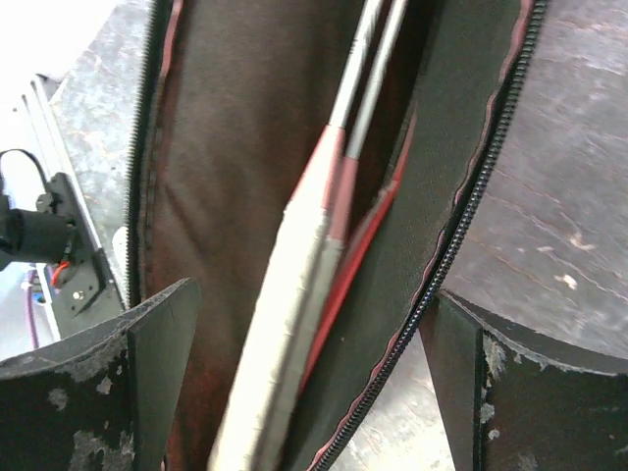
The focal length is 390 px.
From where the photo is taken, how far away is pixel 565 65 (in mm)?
245

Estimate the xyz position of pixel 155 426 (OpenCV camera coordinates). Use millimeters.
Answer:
(-44, 54, 108)

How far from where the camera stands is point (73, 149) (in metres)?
0.527

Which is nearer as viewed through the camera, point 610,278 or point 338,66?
point 338,66

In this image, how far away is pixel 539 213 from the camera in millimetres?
241

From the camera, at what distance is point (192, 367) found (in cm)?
19.6

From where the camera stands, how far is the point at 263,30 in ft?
0.547

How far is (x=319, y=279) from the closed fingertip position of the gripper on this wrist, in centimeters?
4.6

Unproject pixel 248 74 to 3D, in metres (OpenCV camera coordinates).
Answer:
(-0.028, -0.072, 0.169)

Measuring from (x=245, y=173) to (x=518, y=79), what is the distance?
11.6 cm

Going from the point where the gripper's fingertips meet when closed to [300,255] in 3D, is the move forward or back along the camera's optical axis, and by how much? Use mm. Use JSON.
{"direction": "forward", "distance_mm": 40}

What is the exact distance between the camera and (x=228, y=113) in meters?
0.170

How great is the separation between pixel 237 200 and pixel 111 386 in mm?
111

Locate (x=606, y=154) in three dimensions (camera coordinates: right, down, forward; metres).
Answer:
(0.177, -0.049, 0.228)

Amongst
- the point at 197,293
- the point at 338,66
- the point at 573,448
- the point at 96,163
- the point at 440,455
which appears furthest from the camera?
the point at 96,163

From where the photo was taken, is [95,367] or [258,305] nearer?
[95,367]

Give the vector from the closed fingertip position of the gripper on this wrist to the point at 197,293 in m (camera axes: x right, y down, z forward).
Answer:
(-0.043, 0.002, 0.002)

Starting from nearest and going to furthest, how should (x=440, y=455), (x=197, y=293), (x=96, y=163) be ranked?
(x=197, y=293), (x=440, y=455), (x=96, y=163)

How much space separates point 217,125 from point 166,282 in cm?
7.4

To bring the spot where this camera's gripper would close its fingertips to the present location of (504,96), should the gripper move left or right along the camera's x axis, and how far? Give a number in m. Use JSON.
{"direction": "right", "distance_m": 0.062}

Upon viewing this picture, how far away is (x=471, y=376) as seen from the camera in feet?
0.324

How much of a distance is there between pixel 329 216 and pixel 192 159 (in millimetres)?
69

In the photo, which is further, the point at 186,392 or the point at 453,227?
the point at 186,392

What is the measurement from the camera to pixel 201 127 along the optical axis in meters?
0.167

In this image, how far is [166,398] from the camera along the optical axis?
0.377ft

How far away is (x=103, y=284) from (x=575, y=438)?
1.579ft

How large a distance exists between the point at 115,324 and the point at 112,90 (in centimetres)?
49.8
